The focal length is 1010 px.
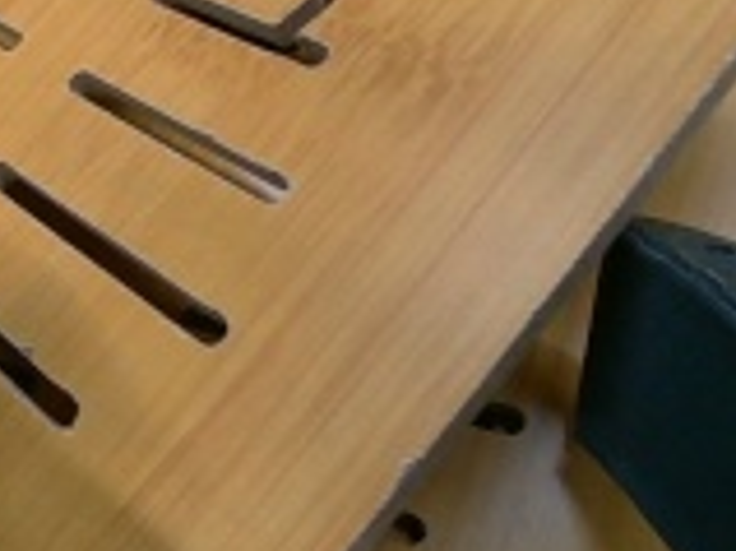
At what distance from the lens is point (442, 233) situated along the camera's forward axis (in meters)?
0.097

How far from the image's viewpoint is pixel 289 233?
0.332ft

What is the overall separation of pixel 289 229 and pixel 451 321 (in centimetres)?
2.0

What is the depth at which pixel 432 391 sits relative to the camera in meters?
0.089

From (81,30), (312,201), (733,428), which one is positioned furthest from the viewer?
(81,30)

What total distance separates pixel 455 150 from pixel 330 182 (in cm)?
1.3

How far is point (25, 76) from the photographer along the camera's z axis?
12.2 cm

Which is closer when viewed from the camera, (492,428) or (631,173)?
(631,173)

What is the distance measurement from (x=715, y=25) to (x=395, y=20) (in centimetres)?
3.1

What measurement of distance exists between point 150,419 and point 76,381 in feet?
0.033

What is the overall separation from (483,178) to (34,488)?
52mm

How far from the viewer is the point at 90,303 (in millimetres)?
103

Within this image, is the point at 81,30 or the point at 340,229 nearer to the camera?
the point at 340,229

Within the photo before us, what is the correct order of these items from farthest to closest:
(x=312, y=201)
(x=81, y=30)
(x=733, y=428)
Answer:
(x=81, y=30) → (x=312, y=201) → (x=733, y=428)

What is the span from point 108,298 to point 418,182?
0.034 m

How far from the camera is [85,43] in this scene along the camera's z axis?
4.80 inches

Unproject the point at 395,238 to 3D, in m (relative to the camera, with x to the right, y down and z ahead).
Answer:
(0.002, -0.004, 0.097)

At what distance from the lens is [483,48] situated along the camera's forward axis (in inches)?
4.14

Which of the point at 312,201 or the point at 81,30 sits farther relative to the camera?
the point at 81,30

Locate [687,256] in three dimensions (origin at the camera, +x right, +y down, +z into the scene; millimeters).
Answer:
(25, -2, 87)

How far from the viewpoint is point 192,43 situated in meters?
0.117

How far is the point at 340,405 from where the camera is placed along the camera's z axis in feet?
0.298

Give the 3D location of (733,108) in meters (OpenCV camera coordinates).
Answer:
(0.043, -0.020, 0.131)
